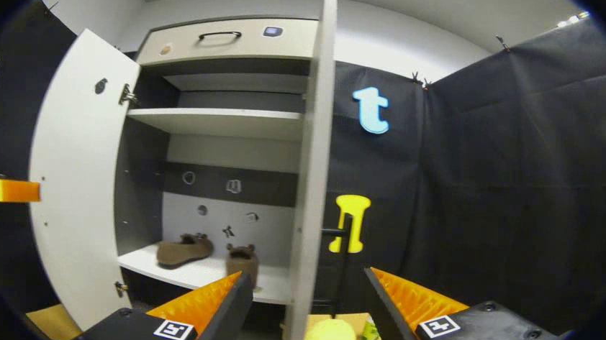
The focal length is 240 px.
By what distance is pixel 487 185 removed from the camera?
659 millimetres

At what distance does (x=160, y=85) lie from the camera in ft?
1.92

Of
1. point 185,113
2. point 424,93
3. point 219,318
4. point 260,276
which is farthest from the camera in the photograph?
point 424,93

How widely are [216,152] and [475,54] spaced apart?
2.20 m

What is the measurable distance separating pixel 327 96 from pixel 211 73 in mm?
514

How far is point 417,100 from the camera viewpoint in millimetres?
1065

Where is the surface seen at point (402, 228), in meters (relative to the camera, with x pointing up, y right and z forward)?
(-0.322, 0.485, 1.007)

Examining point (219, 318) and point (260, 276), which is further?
point (260, 276)

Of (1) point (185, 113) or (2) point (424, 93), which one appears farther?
(2) point (424, 93)

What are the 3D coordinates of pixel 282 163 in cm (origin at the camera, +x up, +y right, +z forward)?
(2.4, -6.6, 73.7)

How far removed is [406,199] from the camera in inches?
40.02

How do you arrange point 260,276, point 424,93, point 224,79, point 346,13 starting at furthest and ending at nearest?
point 346,13, point 424,93, point 224,79, point 260,276

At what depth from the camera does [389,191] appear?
1022 millimetres

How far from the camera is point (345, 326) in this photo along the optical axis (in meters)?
0.63

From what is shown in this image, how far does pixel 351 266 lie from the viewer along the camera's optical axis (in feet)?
3.29

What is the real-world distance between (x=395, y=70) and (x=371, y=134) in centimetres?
55.1

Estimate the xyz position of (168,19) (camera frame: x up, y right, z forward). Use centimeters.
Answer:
(150.0, -118.2, 132.5)

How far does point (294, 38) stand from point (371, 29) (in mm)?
1205

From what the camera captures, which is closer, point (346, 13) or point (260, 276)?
point (260, 276)

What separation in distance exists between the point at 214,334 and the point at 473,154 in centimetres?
101.2

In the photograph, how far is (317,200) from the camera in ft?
0.64

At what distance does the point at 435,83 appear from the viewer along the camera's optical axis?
39.35 inches

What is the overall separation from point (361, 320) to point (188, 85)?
1.26 meters
